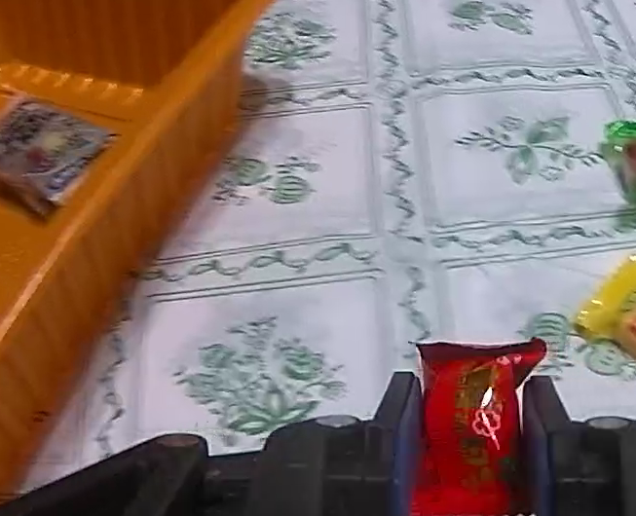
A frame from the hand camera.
* **the spot at pixel (224,90) distance to camera (m):** 0.266
* **the spot at pixel (163,388) distance to camera (m):** 0.228
* **the spot at pixel (465,483) distance to camera (m):** 0.122
